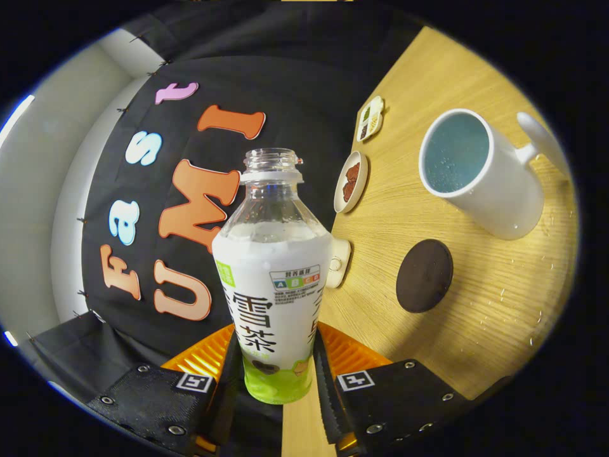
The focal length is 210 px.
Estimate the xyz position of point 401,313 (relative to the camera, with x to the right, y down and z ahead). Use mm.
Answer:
(124, 117, 218)

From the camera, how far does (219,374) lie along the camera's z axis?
71 millimetres

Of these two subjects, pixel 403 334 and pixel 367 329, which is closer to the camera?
pixel 403 334

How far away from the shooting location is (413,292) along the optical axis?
0.212 m

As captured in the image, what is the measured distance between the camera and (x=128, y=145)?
2.211ft

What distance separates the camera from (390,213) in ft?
1.119

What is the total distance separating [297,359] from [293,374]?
1.8 cm

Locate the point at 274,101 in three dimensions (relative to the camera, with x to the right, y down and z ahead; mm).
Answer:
(-103, -609, 705)

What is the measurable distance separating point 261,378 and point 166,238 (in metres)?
0.783

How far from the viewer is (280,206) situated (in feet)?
0.303

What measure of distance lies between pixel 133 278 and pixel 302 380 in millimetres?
986

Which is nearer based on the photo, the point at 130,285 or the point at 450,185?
the point at 450,185

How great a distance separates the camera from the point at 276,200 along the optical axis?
93mm

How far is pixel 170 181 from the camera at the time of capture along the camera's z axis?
0.681 meters

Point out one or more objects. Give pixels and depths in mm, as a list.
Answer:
- dark coaster (424, 275): 207 mm
- uncapped bottle (274, 278): 81 mm

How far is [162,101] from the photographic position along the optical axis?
673 millimetres

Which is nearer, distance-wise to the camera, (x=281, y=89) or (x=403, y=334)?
(x=403, y=334)

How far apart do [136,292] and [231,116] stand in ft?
3.314
